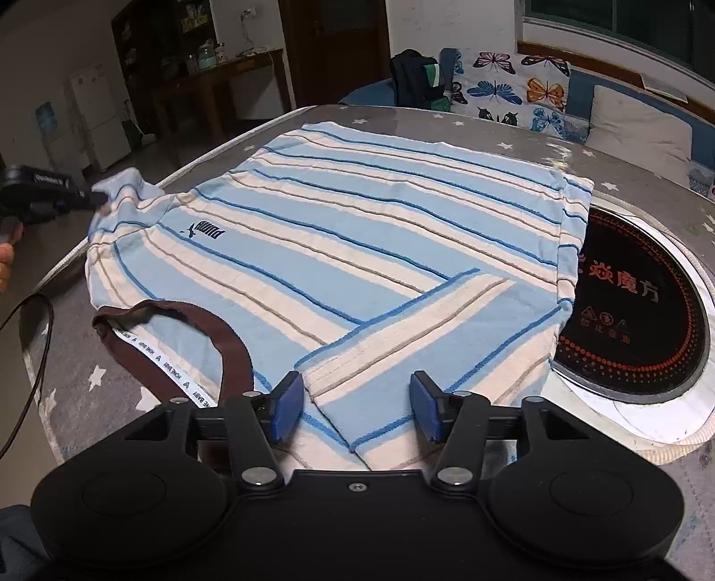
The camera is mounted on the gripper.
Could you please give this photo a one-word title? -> Laundry
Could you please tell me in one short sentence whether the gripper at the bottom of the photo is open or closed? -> The gripper is open.
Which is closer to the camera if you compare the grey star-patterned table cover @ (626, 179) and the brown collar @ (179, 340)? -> brown collar
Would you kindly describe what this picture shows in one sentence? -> A blue and white striped Puma shirt with a brown collar lies spread on a grey star-patterned table, with one sleeve folded across it, a black gripper in front and a room with cushions behind.
